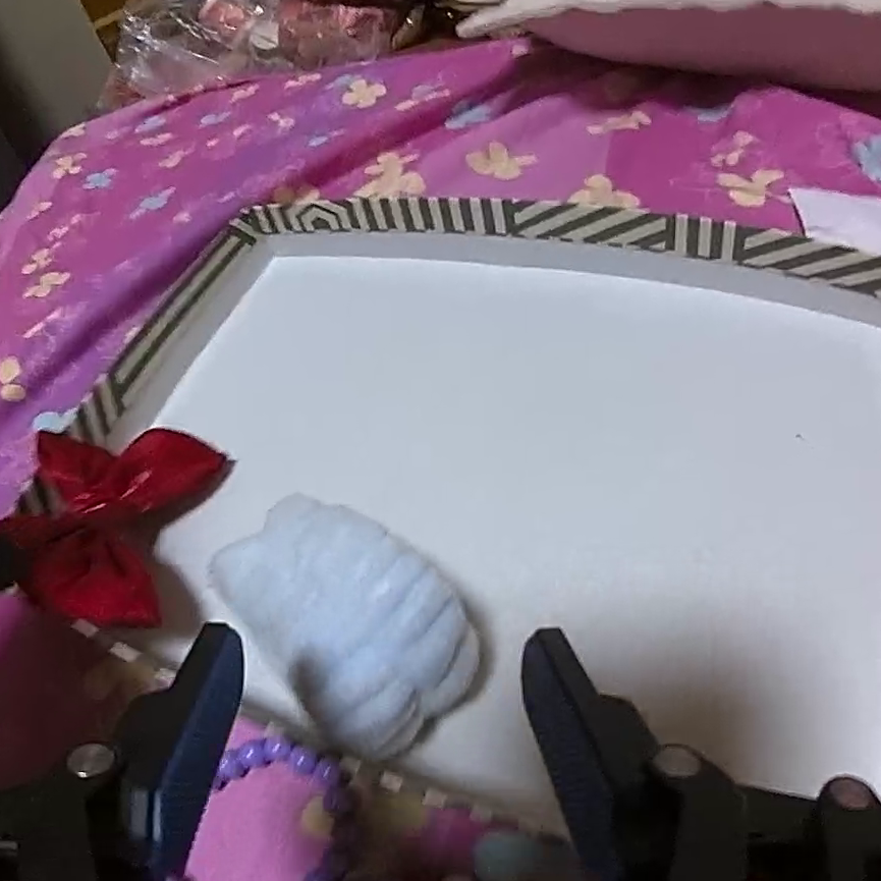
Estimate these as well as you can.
1. Ranking the objects by how close they appear to the image's bottom edge, closest first, does the red bow rank above the pale blue fluffy scrunchie?
no
2. After mirroring the image horizontally, which of the two has the larger x coordinate, the pale blue fluffy scrunchie or the red bow?
the red bow
3. If a grasp were aimed at the exact centre of this view, on which side of the white cushion at (741, 17) would the gripper close, right or left?
left
4. Would the red bow need a longer hook than the pale blue fluffy scrunchie to pull it in to the camera?
yes
5. Cutting away the image from the bottom up, is the pale blue fluffy scrunchie gone before the red bow?
yes
6. Sorting objects by depth in ascending order, with depth measured from the camera, which comes first, the pale blue fluffy scrunchie or the red bow?
the pale blue fluffy scrunchie
